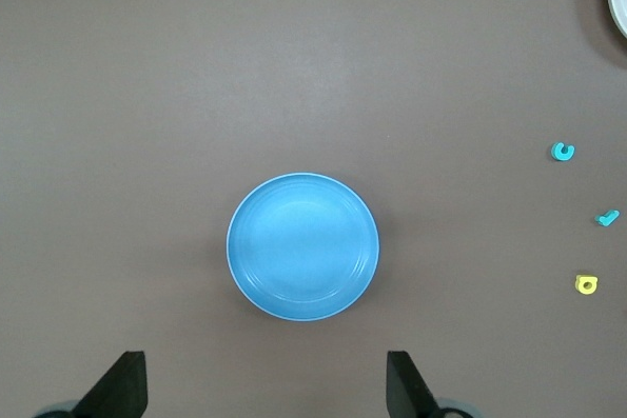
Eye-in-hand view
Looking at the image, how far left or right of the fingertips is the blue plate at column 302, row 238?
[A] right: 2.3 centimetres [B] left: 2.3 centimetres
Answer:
[A]
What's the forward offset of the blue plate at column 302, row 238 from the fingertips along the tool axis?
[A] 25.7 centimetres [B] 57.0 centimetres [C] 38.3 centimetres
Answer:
[C]
